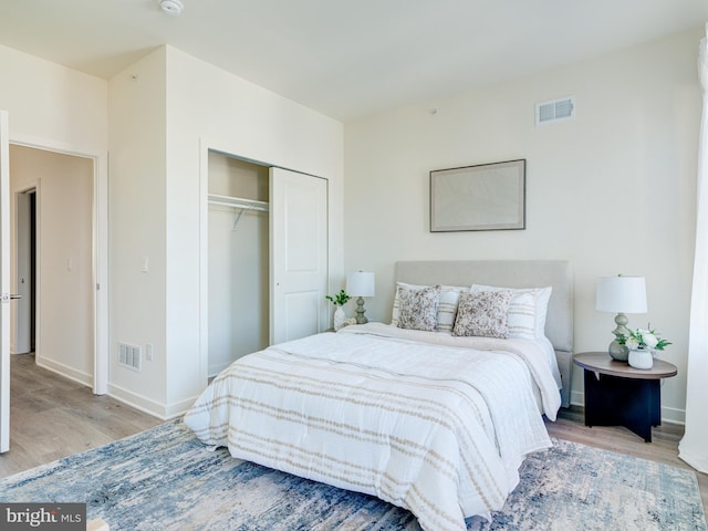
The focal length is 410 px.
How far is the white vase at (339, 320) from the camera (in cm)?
423.0
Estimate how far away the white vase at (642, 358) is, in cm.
272.3
